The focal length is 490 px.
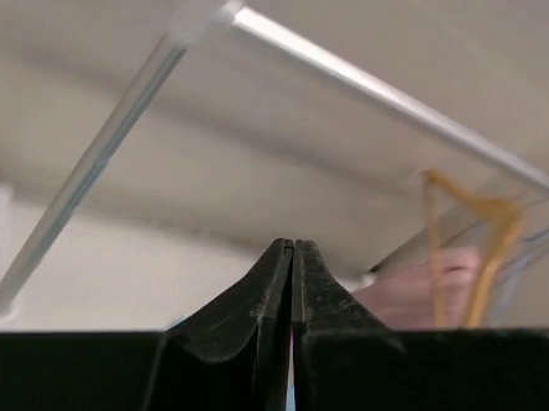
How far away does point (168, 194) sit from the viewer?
2.742 feet

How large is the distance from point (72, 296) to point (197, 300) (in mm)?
188

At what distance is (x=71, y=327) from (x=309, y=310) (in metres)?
0.675

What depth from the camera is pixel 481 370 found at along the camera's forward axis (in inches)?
1.24

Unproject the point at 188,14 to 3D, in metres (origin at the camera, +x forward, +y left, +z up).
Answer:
(0.347, 0.061, 0.137)

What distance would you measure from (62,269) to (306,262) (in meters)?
0.685

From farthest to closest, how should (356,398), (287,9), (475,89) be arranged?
(475,89) → (287,9) → (356,398)

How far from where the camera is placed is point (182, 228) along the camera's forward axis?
2.962ft

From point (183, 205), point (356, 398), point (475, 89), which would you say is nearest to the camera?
point (356, 398)

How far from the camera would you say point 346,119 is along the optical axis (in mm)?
754

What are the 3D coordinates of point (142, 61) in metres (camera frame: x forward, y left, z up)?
(0.622, 0.166, 0.184)

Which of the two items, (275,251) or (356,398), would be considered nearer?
(356,398)

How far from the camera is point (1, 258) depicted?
2.172 feet

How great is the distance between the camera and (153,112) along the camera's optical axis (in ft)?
2.274

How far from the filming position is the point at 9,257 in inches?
26.88

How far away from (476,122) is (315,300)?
31.29 inches

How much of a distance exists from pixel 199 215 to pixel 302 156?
0.740 feet

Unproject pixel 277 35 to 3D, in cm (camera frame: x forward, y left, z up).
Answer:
(40.7, -0.3, 14.5)

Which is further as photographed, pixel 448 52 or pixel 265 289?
pixel 448 52

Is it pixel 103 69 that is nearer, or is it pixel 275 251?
pixel 275 251

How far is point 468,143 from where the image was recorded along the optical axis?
1.783 ft

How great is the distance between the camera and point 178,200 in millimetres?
854

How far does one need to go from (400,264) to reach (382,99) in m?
0.702
